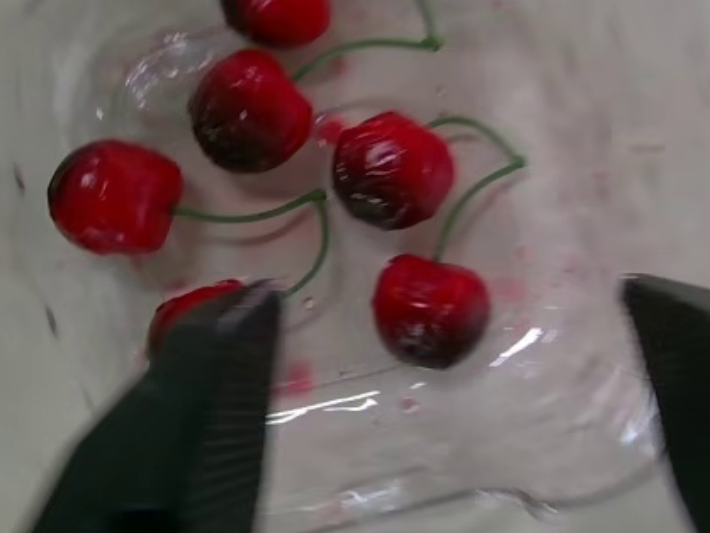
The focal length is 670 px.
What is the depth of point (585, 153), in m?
0.20
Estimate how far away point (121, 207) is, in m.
0.17
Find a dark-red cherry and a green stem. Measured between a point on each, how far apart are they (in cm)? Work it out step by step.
Dark-red cherry: pixel (116, 190), depth: about 16.9 cm
Green stem: pixel (517, 162), depth: about 19.5 cm
Offset in the image plane: about 10.7 cm
Depth offset = 19.5 - 16.9 = 2.6 cm
Straight-line distance = sqrt(offset in the image plane^2 + depth offset^2) = sqrt(10.7^2 + 2.6^2) = 11.0 cm
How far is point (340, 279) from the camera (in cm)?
19.1
